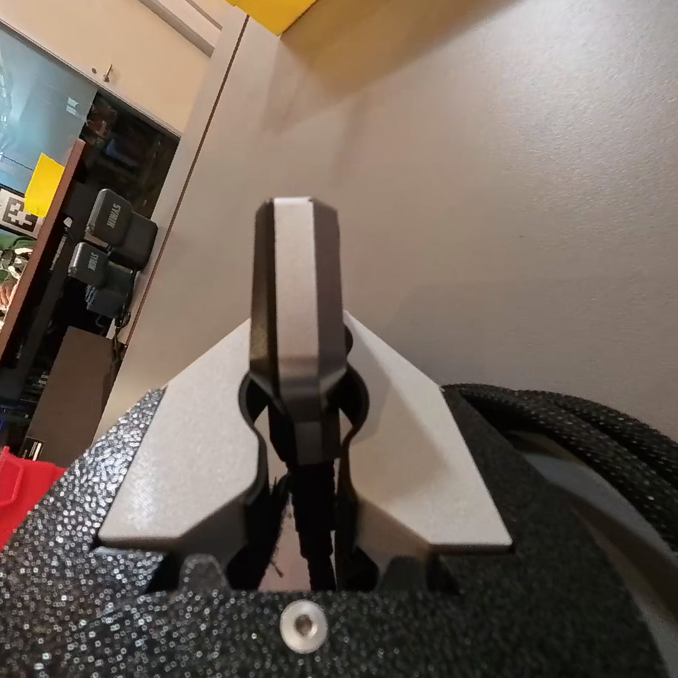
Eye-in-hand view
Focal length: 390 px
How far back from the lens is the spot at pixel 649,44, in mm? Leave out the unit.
132

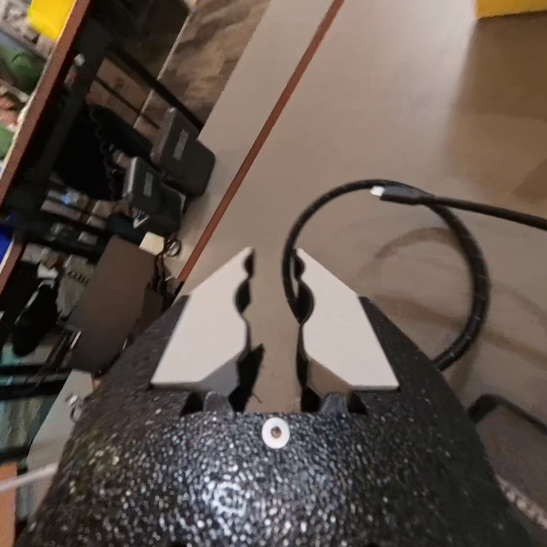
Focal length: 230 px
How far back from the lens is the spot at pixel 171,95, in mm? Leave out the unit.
1490

